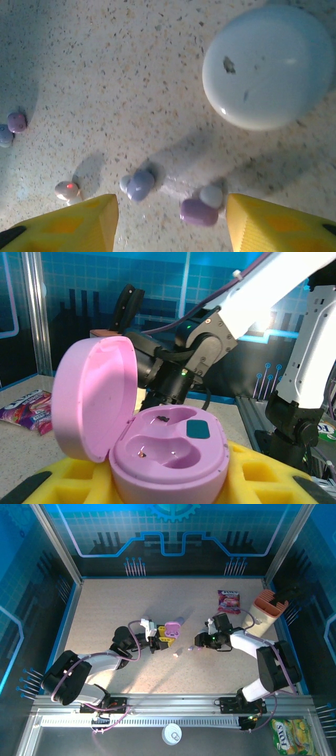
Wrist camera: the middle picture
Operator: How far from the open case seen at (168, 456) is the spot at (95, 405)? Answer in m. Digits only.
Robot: 0.030
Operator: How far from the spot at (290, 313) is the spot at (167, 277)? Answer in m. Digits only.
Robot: 0.391
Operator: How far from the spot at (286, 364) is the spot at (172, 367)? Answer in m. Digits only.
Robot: 0.534
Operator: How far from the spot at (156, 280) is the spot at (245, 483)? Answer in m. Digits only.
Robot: 0.673
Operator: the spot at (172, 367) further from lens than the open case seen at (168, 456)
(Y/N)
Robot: Y.
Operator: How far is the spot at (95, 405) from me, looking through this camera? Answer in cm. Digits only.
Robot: 6.9
